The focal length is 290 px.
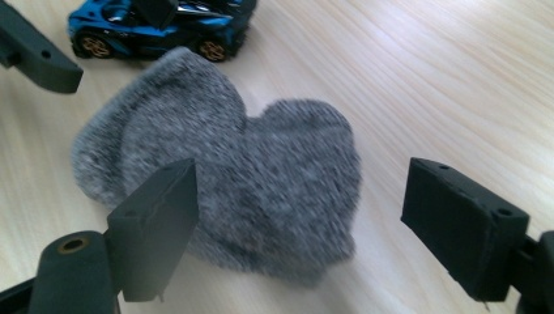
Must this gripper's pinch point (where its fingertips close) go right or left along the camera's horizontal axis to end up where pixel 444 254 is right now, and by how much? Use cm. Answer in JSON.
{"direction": "right", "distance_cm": 3.3}

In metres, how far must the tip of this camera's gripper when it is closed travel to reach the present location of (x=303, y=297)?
0.067

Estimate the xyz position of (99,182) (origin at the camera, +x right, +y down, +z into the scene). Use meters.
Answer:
(-0.086, 0.013, 0.138)

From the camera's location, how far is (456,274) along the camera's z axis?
0.219ft

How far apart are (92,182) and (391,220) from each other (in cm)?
15.6

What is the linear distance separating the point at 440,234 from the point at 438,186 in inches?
0.48

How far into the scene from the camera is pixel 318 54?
0.222 meters

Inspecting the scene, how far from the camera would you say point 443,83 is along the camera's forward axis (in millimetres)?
206

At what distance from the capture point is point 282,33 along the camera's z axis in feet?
0.770

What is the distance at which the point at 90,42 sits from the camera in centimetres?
20.9

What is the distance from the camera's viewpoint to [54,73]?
11.1 cm

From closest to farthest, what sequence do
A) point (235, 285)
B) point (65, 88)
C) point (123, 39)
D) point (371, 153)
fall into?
point (65, 88) < point (235, 285) < point (371, 153) < point (123, 39)

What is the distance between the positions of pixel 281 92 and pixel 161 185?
144mm

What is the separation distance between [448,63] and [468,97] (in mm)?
34

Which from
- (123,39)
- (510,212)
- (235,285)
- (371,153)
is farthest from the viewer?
(123,39)

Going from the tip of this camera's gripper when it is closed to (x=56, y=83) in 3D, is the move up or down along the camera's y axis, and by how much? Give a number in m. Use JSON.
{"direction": "up", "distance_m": 0.037}

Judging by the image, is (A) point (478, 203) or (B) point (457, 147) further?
(B) point (457, 147)

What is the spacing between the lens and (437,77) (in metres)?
0.208

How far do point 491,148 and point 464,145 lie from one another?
1.7cm

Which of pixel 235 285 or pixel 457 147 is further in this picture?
pixel 457 147

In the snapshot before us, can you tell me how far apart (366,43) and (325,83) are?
5.6 cm

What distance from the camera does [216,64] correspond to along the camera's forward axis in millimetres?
217

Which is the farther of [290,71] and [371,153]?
[290,71]

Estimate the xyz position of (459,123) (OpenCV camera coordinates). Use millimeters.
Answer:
(122, -22, 188)

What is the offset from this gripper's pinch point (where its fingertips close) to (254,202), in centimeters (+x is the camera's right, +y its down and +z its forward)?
(-1.8, 1.2, 0.4)

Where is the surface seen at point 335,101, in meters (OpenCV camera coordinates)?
(0.041, -0.038, 0.198)

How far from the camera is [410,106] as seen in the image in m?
0.195
